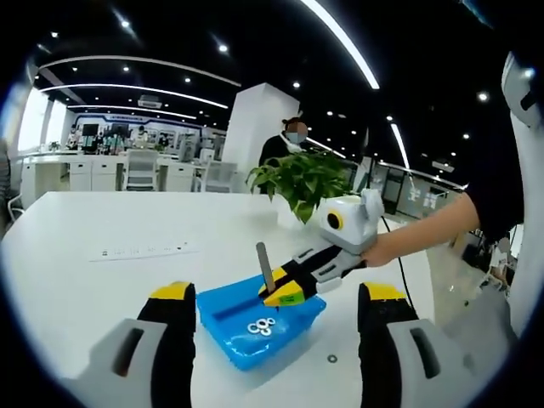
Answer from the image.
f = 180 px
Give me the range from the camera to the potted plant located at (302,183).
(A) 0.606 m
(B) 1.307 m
(A) 0.606 m
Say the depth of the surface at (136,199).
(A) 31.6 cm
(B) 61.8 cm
(B) 61.8 cm
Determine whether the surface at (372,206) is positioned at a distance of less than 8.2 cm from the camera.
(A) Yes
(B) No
(B) No
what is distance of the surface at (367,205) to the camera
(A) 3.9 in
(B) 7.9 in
(B) 7.9 in
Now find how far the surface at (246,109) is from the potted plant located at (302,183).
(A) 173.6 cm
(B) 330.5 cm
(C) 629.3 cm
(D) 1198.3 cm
(B) 330.5 cm
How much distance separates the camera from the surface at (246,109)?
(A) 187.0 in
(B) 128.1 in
(B) 128.1 in
